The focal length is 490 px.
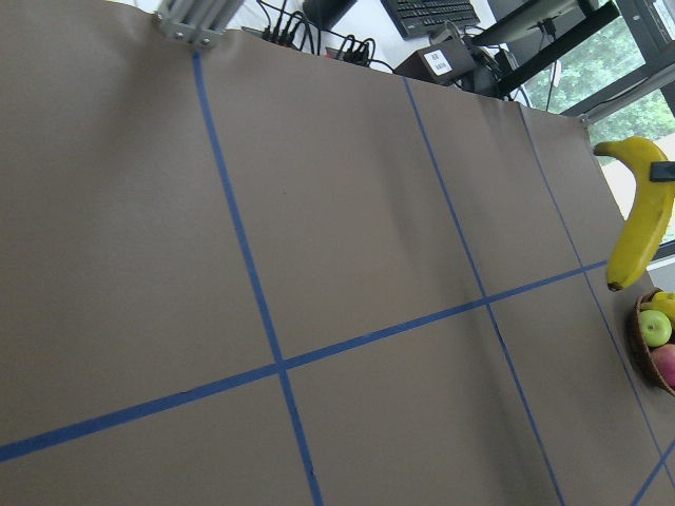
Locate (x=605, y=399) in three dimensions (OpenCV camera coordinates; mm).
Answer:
(485, 260, 882)

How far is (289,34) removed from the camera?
0.767m

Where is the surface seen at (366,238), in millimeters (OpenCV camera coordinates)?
(37, -21, 621)

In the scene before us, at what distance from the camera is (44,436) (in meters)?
0.336

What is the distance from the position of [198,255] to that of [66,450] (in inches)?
7.52

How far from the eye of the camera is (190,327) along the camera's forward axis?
43.1 cm

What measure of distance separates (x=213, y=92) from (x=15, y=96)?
0.197 m

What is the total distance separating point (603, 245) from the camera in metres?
1.144

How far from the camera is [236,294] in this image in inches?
18.60

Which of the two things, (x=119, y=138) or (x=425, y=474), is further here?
(x=425, y=474)

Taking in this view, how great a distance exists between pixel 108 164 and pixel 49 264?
107 mm

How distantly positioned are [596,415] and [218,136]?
0.766 m

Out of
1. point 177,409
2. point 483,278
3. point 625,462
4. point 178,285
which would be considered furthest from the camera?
point 625,462

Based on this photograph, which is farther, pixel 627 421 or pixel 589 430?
pixel 627 421

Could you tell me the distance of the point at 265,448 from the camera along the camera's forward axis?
436mm

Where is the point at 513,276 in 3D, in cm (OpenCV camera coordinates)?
(29.5, 3.6, 82.5)

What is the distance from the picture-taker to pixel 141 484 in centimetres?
36.3

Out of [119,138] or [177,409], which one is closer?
[177,409]

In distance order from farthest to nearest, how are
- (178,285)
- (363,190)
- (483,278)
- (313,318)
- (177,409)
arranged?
1. (483,278)
2. (363,190)
3. (313,318)
4. (178,285)
5. (177,409)

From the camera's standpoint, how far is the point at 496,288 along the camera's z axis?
777 mm

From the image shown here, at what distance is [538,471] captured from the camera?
679 mm

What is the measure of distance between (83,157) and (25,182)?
5.3 cm

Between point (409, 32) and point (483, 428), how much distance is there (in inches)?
33.87
